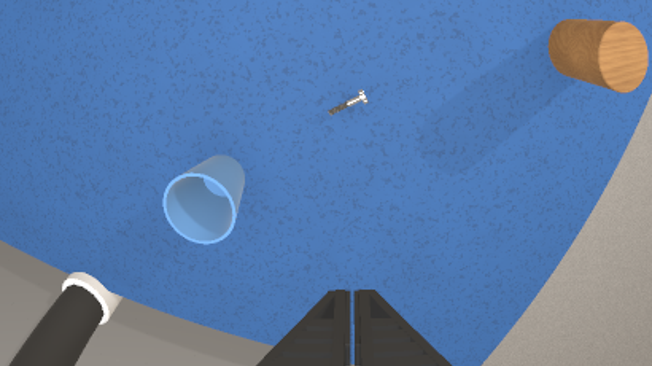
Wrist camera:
**Question:** what's the forward distance to the surface at x=120, y=31 from the fingertips along the gripper's axis
**Answer:** Around 0.26 m.

**Question:** In the hand cam, gripper up or down to aim squarely at the bolt?
**Answer:** Up.

**Question:** Sideways distance, fingertips to the surface at x=547, y=241?
**Answer:** 0.25 m to the right.

**Question:** how far is the cylinder off the gripper line vertically in the hand cam
**Answer:** 0.08 m up.

**Question:** tell me up or down in the wrist image to point at the surface at x=120, y=31
**Answer:** Up.

**Question:** How far must the jaws travel forward to reach the level of the cup?
**Answer:** Around 0.24 m.

**Question:** Which way should the end effector shift to line up with the cup, left or right?
**Answer:** Left.

**Question:** How far ahead along the tool axis is the cylinder from the TCP?
**Answer:** Around 0.18 m.

